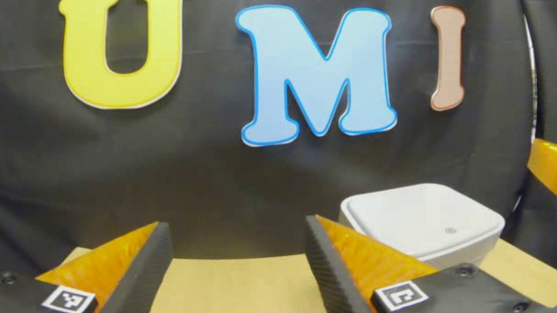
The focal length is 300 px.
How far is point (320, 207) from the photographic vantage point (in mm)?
690

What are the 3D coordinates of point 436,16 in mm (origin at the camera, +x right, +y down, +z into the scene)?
(426, -369, 599)

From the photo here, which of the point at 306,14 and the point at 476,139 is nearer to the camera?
the point at 306,14

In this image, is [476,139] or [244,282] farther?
[476,139]

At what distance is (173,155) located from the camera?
63.4 centimetres

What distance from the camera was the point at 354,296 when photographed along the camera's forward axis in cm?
8.4

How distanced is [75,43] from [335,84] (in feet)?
2.00

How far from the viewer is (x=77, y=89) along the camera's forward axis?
539 millimetres

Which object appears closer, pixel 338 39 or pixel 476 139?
pixel 338 39

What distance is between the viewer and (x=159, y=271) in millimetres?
121

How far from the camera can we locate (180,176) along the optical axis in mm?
653

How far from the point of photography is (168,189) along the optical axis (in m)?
0.66

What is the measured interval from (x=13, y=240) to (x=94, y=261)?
3.177 ft

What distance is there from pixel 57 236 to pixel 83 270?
2.700ft

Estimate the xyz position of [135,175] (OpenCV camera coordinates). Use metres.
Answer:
(-0.330, 0.064, 0.635)

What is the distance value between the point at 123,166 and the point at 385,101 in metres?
0.63

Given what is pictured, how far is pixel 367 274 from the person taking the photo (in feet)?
0.32

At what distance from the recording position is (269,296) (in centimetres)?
55.6

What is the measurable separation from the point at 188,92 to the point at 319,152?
32.6 cm

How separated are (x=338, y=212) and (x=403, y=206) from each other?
27.4 centimetres

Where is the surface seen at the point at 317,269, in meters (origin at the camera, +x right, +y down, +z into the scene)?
(0.020, 0.061, 0.129)
